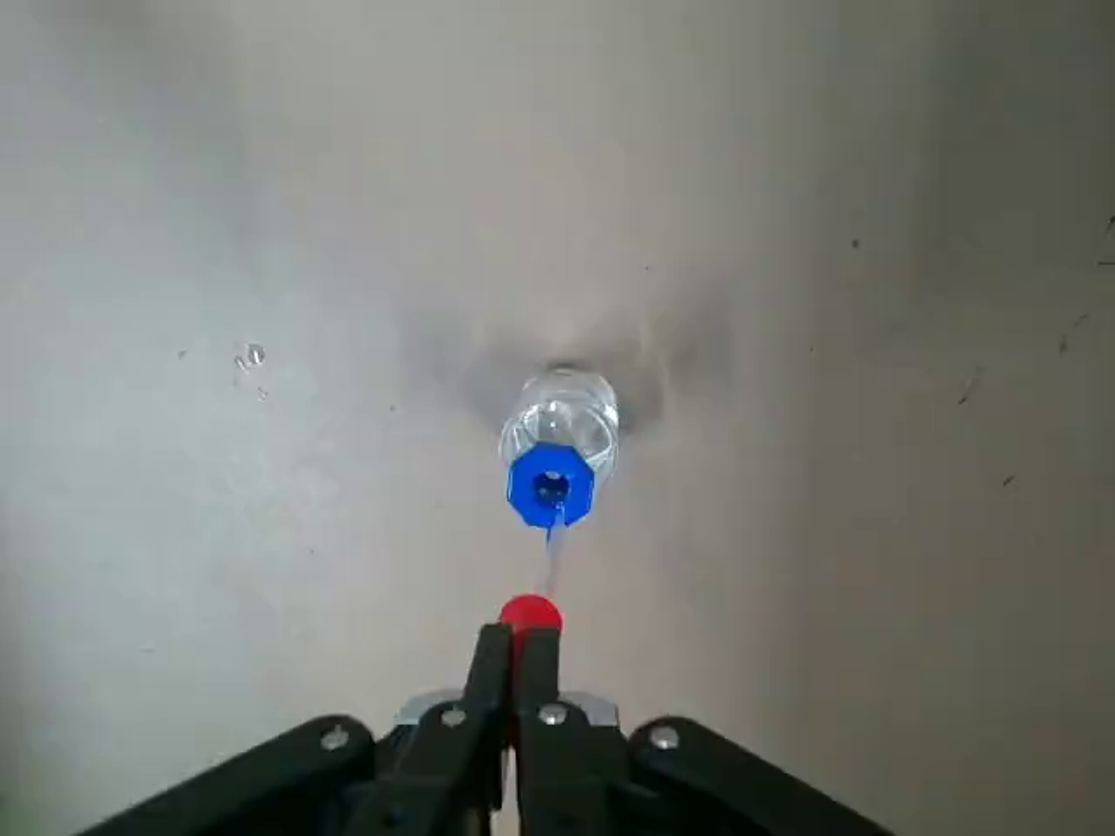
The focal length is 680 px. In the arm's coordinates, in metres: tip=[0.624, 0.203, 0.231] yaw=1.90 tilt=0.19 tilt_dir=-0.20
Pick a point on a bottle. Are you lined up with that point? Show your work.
Bottle: at (558, 451)
Going straight down, the gripper lands at: (567, 478)
Offset right in the picture ≈ -0.004 m
Offset up in the picture ≈ 0.010 m
Picture right, in the arm's axes = (cos(yaw), sin(yaw)) = (cos(1.90), sin(1.90)) = (-0.323, 0.946)
Picture up, in the arm's axes = (-sin(yaw), cos(yaw)) = (-0.946, -0.323)
Move = offset right × picture right + offset up × picture up = -0.004 × (-0.323, 0.946) + 0.010 × (-0.946, -0.323) = (-0.008, -0.007) m
Target = tip + move = (0.624, 0.203) + (-0.008, -0.007) = (0.616, 0.196) m
Length of the move = √((-0.008)² + (-0.007)²) = 0.011 m
Lined up (within 0.02 m)? 0.011 < 0.02, so yes
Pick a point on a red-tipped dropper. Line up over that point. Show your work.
Red-tipped dropper: at (528, 613)
Going straight down, the gripper lands at: (567, 478)
Offset right in the picture ≈ 0.002 m
Offset up in the picture ≈ 0.011 m (measured in the arm's xy plane; from this camera angle, the point appears below the landing spot)
Picture right, in the arm's axes = (cos(yaw), sin(yaw)) = (cos(1.90), sin(1.90)) = (-0.323, 0.946)
Picture up, in the arm's axes = (-sin(yaw), cos(yaw)) = (-0.946, -0.323)
Move = offset right × picture right + offset up × picture up = 0.002 × (-0.323, 0.946) + 0.011 × (-0.946, -0.323) = (-0.011, -0.002) m
Target = tip + move = (0.624, 0.203) + (-0.011, -0.002) = (0.613, 0.201) m
Length of the move = √((-0.011)² + (-0.002)²) = 0.011 m
Lined up before the move (within 0.02 m)? 0.011 < 0.02, so yes
